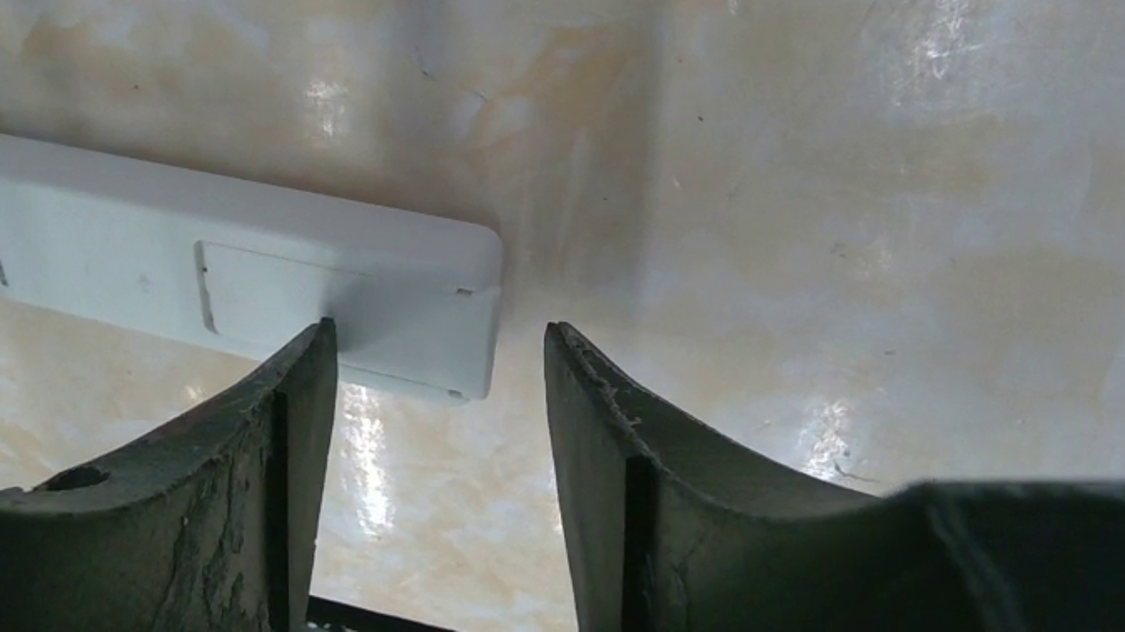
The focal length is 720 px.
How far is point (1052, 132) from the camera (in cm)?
11.6
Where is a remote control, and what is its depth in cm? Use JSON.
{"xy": [186, 269], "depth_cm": 15.2}
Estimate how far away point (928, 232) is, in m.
0.13
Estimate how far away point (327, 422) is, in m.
0.13
